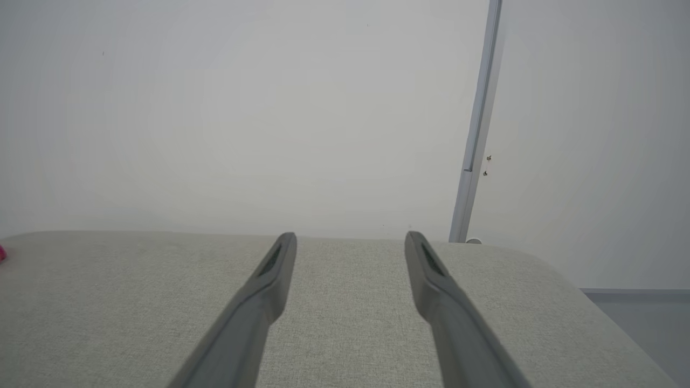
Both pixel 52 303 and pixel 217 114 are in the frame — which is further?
pixel 217 114

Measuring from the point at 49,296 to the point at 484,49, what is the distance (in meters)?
0.837

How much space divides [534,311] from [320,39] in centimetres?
56.3

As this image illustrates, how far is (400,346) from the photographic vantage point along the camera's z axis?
27.1 centimetres

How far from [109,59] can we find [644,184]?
1308 mm

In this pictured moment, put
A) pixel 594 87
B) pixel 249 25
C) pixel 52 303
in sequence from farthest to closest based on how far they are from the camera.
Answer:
pixel 594 87 > pixel 249 25 > pixel 52 303

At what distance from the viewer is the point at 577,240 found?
729mm

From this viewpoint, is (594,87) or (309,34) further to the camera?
(594,87)

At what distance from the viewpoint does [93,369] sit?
0.781 ft

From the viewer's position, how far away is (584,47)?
1.858 feet

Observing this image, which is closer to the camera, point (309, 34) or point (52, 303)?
point (52, 303)

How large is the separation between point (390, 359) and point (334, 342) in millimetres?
58

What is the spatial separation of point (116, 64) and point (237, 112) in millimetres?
262

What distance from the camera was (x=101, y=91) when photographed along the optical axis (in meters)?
0.549

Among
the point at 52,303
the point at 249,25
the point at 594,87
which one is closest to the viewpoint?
the point at 52,303

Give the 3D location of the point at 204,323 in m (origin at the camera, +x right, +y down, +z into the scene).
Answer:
(-0.153, 0.142, 0.289)

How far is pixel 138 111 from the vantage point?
1.847 ft

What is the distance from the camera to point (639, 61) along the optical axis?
57.2cm

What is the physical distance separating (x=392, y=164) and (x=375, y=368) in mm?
429

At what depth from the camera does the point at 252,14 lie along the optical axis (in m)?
0.504

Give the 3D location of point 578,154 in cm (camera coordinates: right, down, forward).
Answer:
(58.4, -9.8, 64.9)

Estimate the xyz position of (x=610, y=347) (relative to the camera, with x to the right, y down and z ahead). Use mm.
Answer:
(286, 165, 272)

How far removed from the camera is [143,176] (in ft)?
2.023
